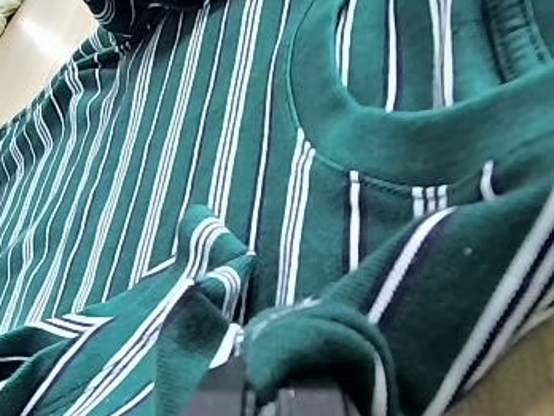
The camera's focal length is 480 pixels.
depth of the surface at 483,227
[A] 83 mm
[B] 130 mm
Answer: [A] 83 mm
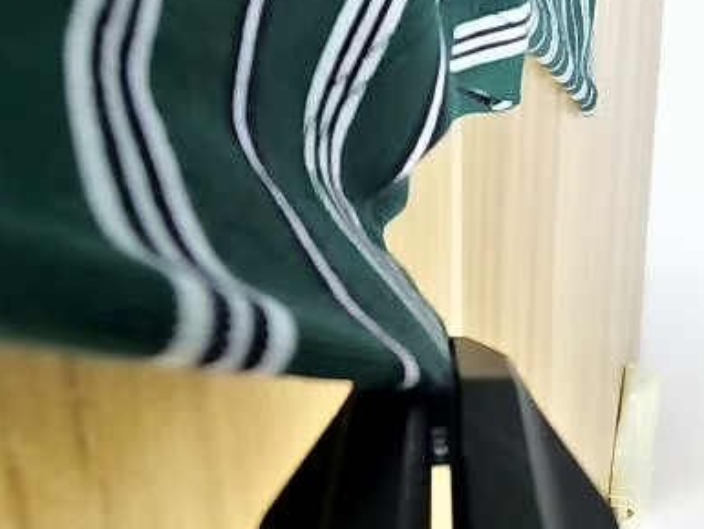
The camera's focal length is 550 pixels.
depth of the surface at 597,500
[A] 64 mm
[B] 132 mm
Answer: [A] 64 mm
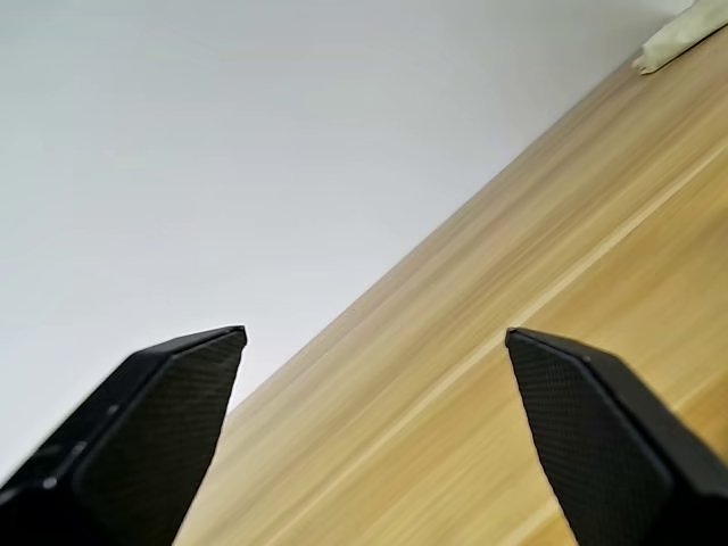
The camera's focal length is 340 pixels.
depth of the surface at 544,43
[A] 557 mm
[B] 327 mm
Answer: [A] 557 mm
